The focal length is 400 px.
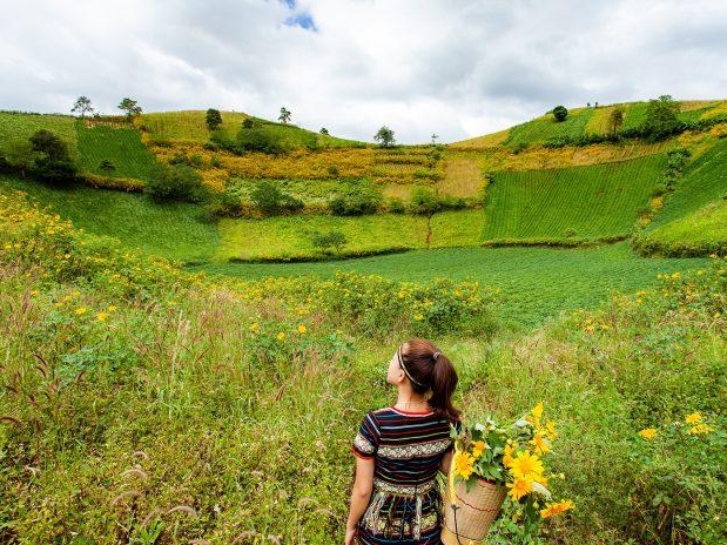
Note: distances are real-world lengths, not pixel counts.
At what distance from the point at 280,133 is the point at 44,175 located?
34967 mm

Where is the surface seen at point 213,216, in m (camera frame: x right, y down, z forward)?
(-15.02, -5.57, 39.87)

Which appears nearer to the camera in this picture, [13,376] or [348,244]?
[13,376]

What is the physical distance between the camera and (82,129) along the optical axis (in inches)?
1890

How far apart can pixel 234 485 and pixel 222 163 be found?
51.7 m

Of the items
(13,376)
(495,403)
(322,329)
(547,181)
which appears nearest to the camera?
(13,376)

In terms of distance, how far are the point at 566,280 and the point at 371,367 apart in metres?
17.4

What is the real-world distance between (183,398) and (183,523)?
111cm

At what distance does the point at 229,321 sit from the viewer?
4733mm

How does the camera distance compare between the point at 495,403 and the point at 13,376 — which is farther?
the point at 495,403

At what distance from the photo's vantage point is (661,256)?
2274cm

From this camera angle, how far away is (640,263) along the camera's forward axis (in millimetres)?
21014

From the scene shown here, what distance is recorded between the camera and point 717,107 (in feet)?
162

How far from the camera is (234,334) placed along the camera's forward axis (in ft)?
13.6

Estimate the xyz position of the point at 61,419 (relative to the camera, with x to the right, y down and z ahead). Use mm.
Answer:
(-2058, 1004, 2711)

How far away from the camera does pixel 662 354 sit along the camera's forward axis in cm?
458

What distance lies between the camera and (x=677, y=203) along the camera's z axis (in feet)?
111

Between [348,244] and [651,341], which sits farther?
[348,244]

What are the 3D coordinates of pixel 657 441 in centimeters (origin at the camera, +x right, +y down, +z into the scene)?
(203, 116, 279)

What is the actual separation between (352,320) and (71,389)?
683cm

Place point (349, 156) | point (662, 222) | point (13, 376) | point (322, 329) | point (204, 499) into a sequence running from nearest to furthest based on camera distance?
point (204, 499) < point (13, 376) < point (322, 329) < point (662, 222) < point (349, 156)

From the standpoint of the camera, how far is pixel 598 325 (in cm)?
710

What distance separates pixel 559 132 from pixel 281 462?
6697cm
